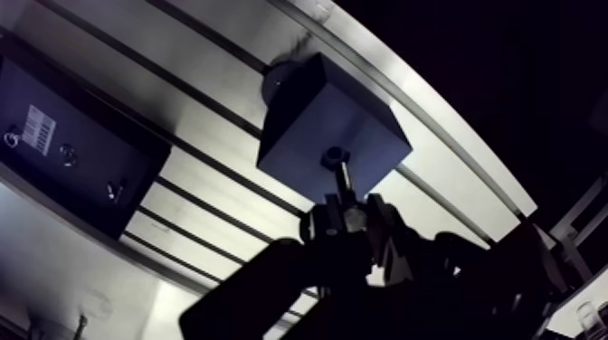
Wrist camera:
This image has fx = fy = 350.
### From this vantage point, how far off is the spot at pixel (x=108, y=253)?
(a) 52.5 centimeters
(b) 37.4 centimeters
b

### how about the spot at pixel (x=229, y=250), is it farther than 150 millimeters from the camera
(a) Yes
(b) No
a

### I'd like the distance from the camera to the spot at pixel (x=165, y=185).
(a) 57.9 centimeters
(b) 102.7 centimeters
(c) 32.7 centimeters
c

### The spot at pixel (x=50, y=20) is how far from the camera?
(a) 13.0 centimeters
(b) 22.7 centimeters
b

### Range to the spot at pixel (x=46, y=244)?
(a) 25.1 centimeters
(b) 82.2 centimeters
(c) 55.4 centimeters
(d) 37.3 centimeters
d

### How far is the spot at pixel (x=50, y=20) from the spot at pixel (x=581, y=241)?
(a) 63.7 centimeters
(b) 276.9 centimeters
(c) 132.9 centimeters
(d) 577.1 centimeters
b

